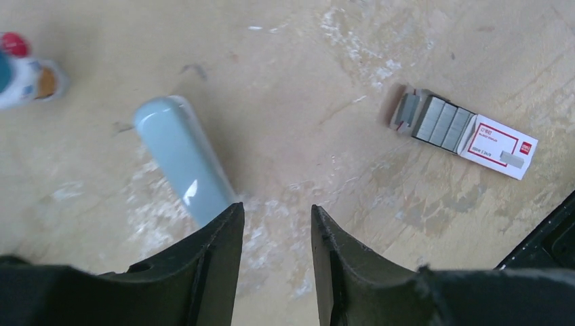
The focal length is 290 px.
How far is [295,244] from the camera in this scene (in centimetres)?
25.9

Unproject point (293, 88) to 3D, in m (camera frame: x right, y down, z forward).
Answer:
(0.001, -0.061, 0.232)

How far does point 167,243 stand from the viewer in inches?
9.57

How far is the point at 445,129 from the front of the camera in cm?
24.8

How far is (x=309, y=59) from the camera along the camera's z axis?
0.23m

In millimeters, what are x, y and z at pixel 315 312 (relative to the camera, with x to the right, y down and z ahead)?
(22, 139, 276)

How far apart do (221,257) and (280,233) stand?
158 mm

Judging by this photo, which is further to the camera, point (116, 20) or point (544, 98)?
point (544, 98)

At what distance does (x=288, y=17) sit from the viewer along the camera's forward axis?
0.22 m

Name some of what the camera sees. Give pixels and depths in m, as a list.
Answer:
- small red-capped bottle (20, 71): 0.160 m
- pale blue-grey bar (183, 160): 0.185 m
- red-and-white packet (498, 142): 0.253 m

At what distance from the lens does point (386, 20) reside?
0.760ft

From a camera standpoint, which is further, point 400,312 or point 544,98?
point 544,98

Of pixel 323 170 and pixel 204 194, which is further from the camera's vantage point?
pixel 323 170

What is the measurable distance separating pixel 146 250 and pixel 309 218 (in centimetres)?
14.0

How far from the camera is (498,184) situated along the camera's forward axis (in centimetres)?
27.6

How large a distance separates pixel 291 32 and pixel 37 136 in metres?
0.21

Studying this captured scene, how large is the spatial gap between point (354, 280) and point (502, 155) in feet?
0.86

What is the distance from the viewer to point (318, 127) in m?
0.24
